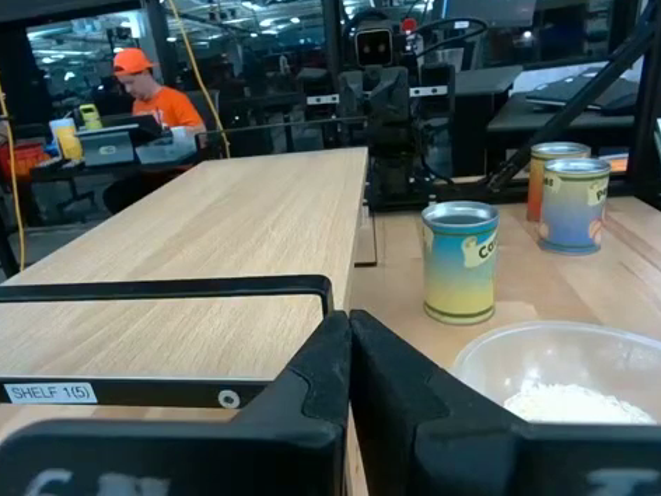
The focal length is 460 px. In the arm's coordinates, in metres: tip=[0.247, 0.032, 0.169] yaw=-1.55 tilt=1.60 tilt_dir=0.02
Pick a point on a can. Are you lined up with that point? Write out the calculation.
Can: at (458, 222)
Going straight down, the gripper lands at: (352, 438)
Offset right in the picture ≈ 0.121 m
Offset up in the picture ≈ 0.289 m
Picture right, in the arm's axes = (cos(yaw), sin(yaw)) = (cos(-1.55), sin(-1.55)) = (0.021, -1.000)
Picture up, in the arm's axes = (-sin(yaw), cos(yaw)) = (1.000, 0.021)
Move = offset right × picture right + offset up × picture up = 0.121 × (0.021, -1.000) + 0.289 × (1.000, 0.021) = (0.292, -0.115) m
Target = tip + move = (0.247, 0.032) + (0.292, -0.115) = (0.539, -0.083) m
Distance to move = √(0.292² + (-0.115)²) = 0.314 m
Lined up (within 0.02 m)? 0.314 ≥ 0.02, so no
